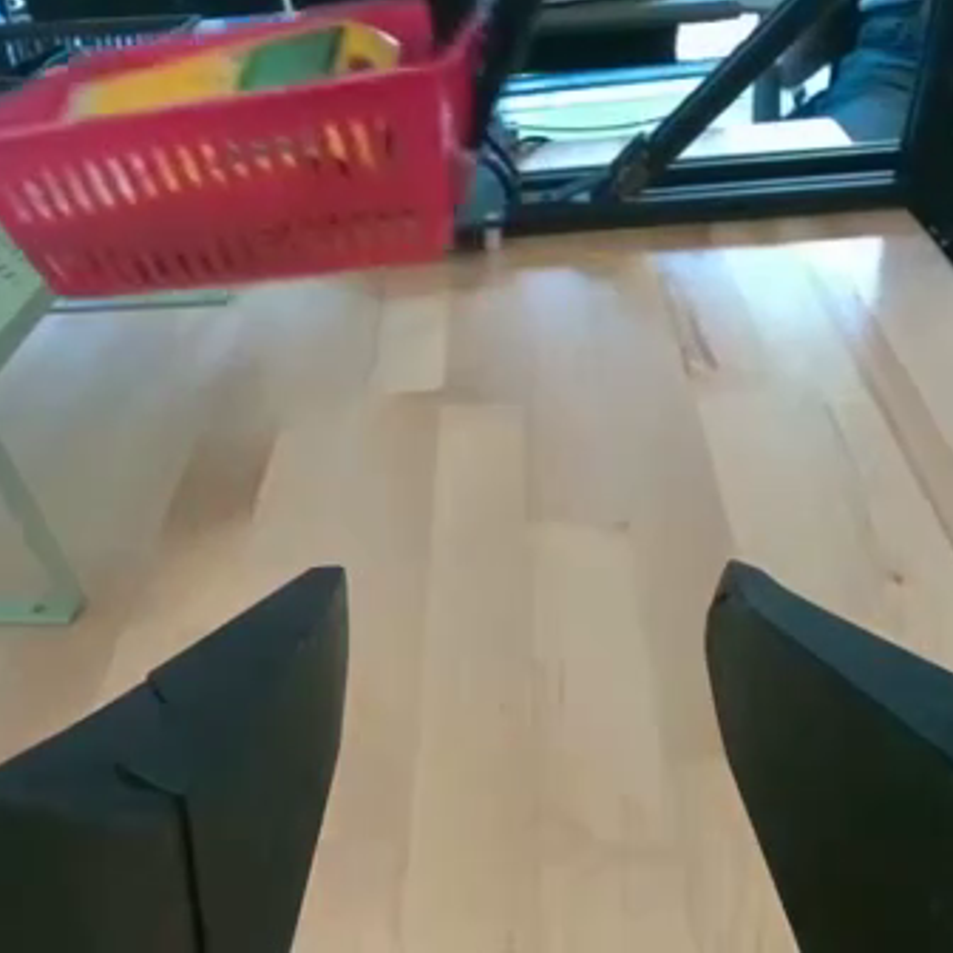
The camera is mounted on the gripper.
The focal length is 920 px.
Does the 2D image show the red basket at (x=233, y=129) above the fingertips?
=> Yes
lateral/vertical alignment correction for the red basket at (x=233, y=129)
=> Left: 66 mm, then up: 53 mm
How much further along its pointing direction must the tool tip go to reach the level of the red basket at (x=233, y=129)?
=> 162 mm
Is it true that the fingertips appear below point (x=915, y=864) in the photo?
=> No
